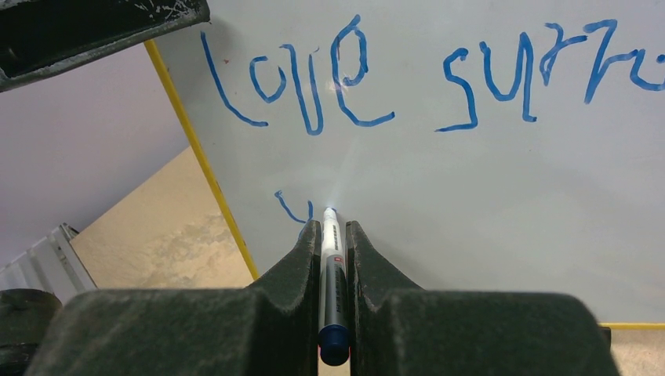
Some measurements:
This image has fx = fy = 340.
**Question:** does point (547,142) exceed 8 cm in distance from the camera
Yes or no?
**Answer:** Yes.

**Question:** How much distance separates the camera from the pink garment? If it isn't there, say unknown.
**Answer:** unknown

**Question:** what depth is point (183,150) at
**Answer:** Measured from the camera, point (183,150) is 55.4 cm away.

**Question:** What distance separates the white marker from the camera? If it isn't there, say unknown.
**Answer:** The camera is separated from the white marker by 10.8 cm.

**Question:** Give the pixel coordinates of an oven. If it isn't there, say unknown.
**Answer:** unknown

